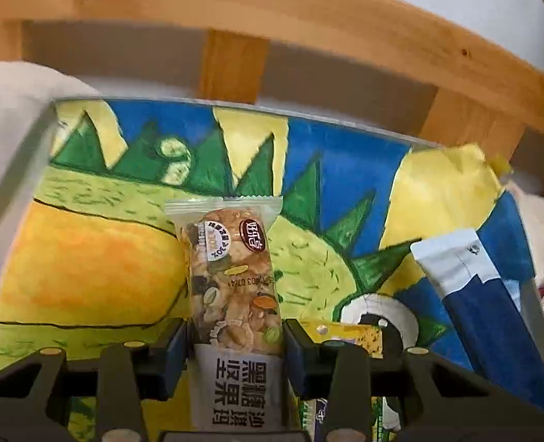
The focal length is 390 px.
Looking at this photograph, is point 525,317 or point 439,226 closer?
point 525,317

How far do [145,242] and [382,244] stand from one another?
0.15 m

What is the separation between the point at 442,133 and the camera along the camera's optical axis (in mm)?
303

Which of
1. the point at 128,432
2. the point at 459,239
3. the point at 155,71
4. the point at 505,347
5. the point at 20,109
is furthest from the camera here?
the point at 155,71

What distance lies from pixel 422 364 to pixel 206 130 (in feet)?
0.71

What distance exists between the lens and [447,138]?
30.7cm

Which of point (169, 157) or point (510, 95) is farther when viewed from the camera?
point (510, 95)

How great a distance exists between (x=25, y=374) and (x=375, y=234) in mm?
229

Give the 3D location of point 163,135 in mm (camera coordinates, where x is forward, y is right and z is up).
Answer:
(253, -74, 60)

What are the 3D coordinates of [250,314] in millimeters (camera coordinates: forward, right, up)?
(141, -8, -35)

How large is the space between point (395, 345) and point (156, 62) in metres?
0.25

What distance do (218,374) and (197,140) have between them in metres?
0.17

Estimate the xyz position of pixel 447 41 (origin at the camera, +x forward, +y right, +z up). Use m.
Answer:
(0.251, 0.139, 0.139)

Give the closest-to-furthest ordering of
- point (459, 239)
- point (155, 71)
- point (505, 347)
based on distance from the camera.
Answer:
1. point (505, 347)
2. point (459, 239)
3. point (155, 71)

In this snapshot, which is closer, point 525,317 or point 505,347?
point 505,347

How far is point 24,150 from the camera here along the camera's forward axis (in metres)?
0.21

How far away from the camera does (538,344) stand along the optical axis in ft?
0.66

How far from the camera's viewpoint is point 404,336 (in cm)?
21.5

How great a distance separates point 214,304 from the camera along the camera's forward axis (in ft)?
0.47

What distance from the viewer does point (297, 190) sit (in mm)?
262

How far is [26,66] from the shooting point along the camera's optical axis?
0.22m

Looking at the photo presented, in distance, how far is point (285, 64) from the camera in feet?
0.88

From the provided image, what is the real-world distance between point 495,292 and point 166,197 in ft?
0.66
